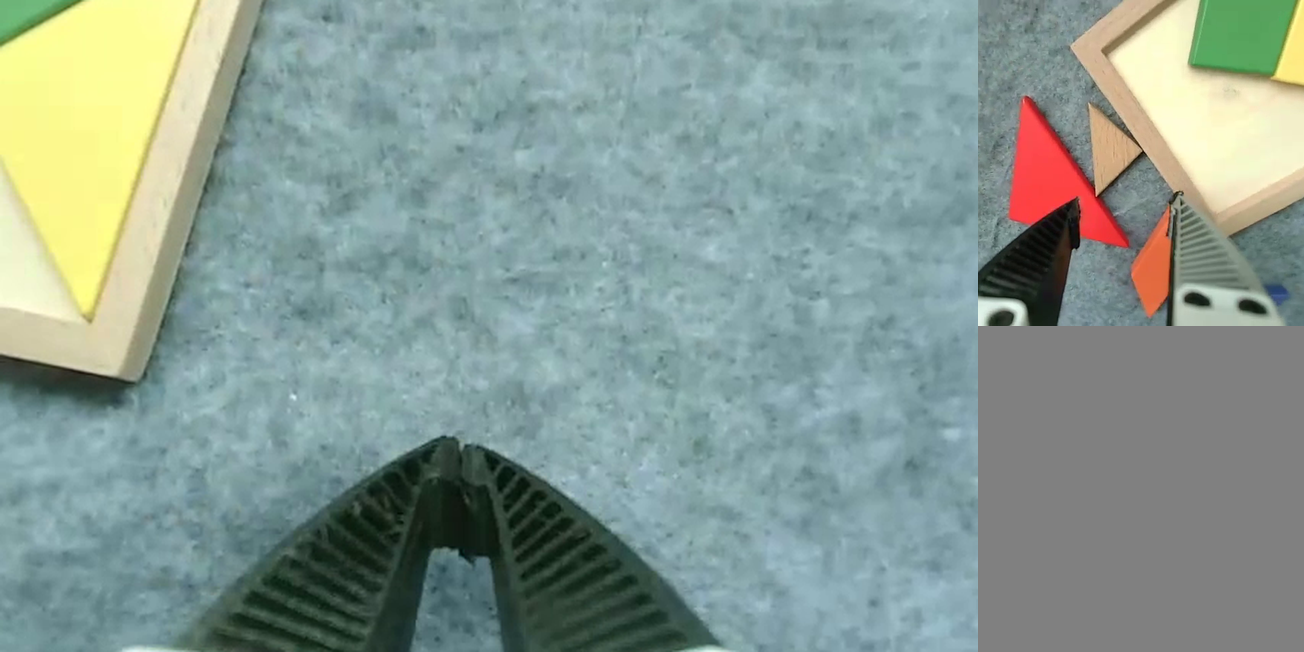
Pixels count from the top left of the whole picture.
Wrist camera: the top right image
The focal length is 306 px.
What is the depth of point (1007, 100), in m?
0.153
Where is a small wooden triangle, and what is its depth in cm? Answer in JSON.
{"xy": [1110, 145], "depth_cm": 14.9}
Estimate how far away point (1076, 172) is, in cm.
15.6
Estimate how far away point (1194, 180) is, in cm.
15.7
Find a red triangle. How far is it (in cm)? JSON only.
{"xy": [1046, 173], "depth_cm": 15.7}
